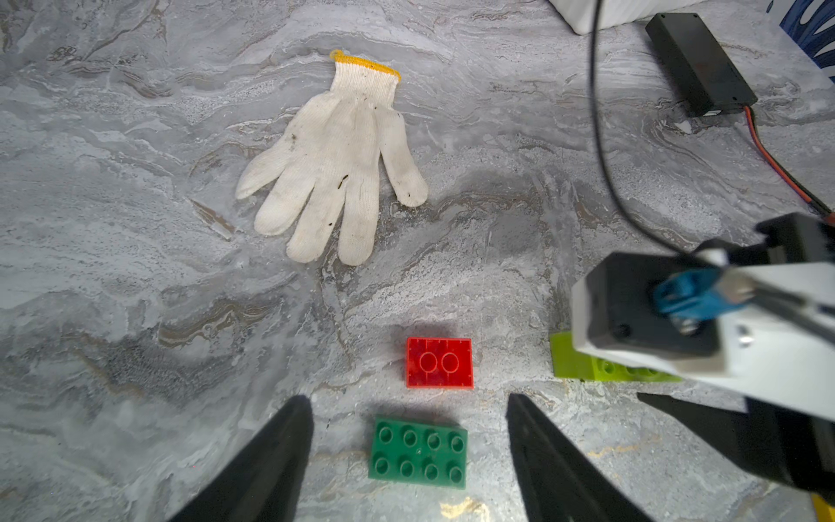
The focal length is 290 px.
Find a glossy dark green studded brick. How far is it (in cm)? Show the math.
Pixel: (419, 453)
Endpoints: (372, 447), (466, 458)
Apparent span = sqrt((466 - 372)^2 + (458 - 447)^2) = 95 px
Actual span: about 6.4 cm
Depth = focal length * actual span / apparent span = 290 * 6.4 / 95 = 19.5 cm
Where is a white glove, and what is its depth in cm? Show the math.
Pixel: (323, 158)
Endpoints: (287, 250), (391, 108)
Apparent span = sqrt((391 - 287)^2 + (250 - 108)^2) = 176 px
Actual span: about 16.0 cm
Depth = focal length * actual span / apparent span = 290 * 16.0 / 176 = 26.4 cm
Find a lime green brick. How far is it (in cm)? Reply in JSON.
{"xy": [575, 365], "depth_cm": 21.4}
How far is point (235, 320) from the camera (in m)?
0.224
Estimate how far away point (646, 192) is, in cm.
30.9
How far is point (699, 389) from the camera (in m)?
0.246
